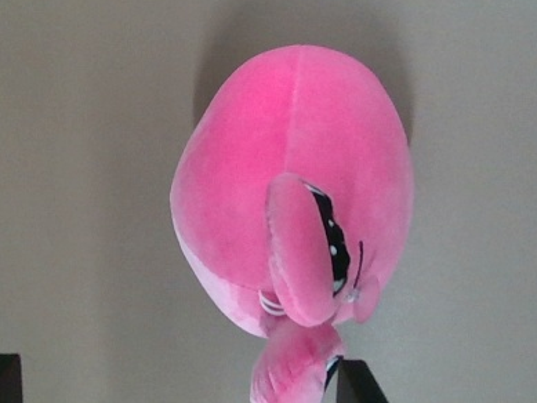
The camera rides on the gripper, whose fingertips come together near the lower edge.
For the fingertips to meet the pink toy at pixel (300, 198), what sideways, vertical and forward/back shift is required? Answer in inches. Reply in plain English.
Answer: 1.8 inches to the right, 2.1 inches up and 2.2 inches forward from the fingertips.
